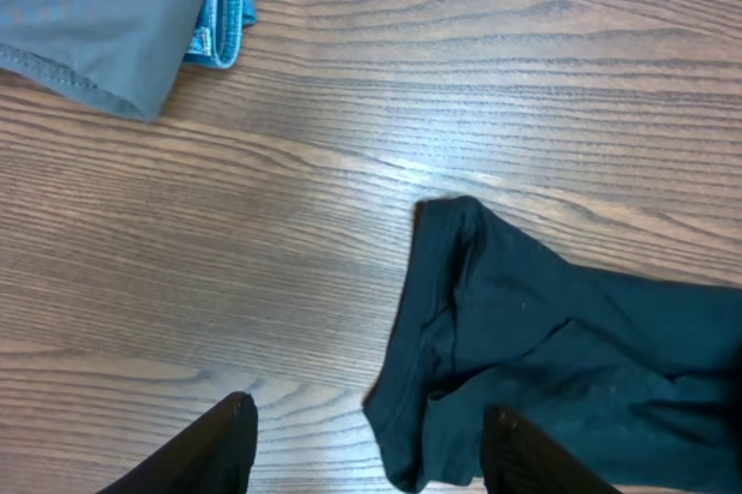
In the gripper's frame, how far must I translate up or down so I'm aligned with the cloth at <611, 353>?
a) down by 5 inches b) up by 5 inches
a
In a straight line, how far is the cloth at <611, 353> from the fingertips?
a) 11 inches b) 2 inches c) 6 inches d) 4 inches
a
